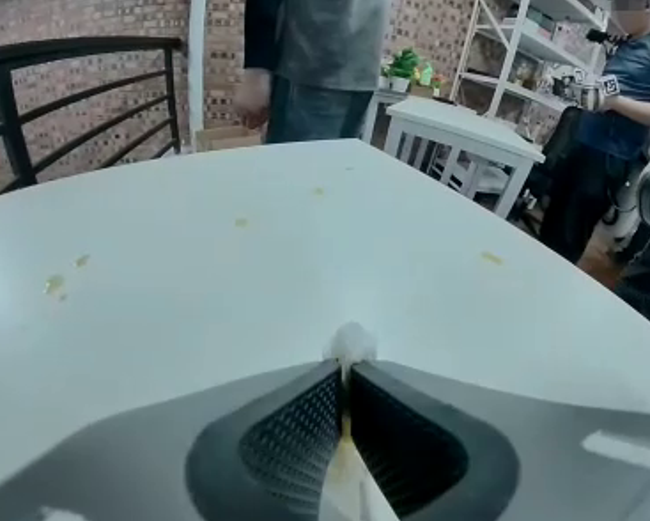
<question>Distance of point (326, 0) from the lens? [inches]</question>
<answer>Roughly 17.1 inches.</answer>
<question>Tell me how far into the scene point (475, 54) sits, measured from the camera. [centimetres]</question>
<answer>Around 175.0 centimetres.</answer>
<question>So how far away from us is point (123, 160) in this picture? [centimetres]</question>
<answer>Point (123, 160) sits about 200.8 centimetres away.</answer>
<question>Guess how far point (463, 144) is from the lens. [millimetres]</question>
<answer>811 millimetres from the camera.</answer>
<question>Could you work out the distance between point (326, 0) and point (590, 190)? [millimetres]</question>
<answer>Estimated: 1321 millimetres.</answer>
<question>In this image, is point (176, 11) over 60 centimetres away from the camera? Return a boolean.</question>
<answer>True</answer>
